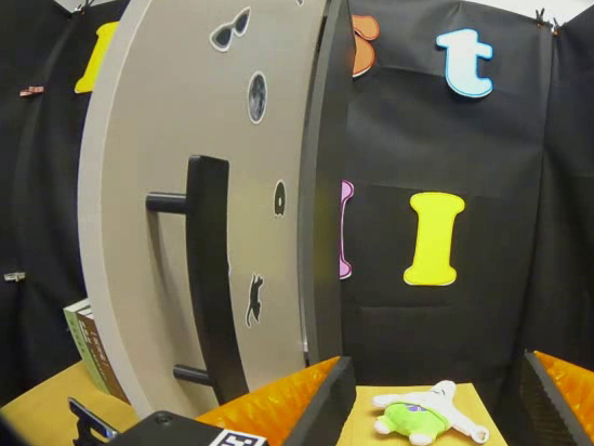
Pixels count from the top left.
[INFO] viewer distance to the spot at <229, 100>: 0.192 meters
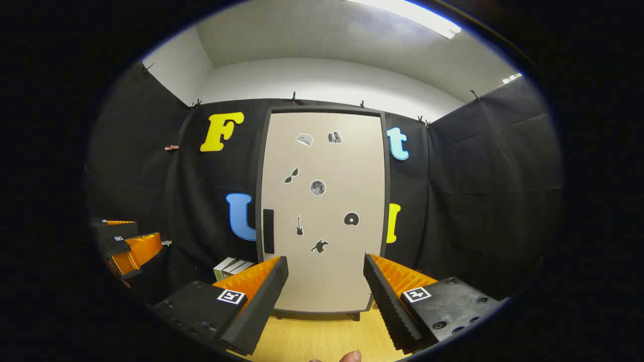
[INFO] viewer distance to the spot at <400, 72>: 1.331 meters
